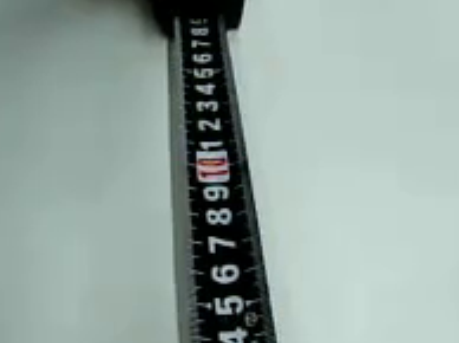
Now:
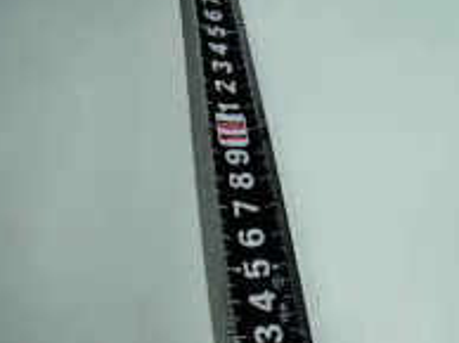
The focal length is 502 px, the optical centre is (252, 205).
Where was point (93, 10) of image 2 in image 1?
[80, 116]
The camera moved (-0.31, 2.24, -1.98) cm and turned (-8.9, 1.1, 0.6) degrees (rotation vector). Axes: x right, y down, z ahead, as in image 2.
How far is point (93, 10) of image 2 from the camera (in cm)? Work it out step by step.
Same point in image 1: (80, 116)
Lens distortion: too large to triangulate
Estimated depth ~ 20.9 cm
